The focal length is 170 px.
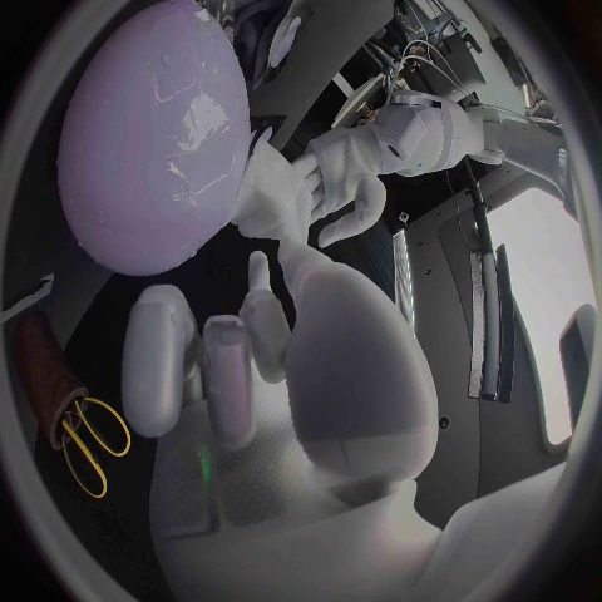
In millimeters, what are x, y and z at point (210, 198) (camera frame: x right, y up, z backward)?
(-58, 54, -95)

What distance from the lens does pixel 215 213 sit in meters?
0.108

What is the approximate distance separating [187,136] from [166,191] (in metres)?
0.026

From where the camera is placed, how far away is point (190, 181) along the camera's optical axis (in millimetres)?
75

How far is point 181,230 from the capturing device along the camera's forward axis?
91mm

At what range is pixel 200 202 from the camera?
3.54 inches

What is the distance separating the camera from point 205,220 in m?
0.103

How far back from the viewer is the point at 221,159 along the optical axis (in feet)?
0.279

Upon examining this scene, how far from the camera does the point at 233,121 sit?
7.6cm

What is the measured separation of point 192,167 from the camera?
7.1cm

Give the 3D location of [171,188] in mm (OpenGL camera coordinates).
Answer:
(-67, 48, -67)

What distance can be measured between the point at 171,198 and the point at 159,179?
0.039 ft

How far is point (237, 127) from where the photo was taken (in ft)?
0.268

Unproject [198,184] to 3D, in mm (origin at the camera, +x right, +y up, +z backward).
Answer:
(-58, 55, -81)

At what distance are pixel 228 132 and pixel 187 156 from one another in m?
0.030
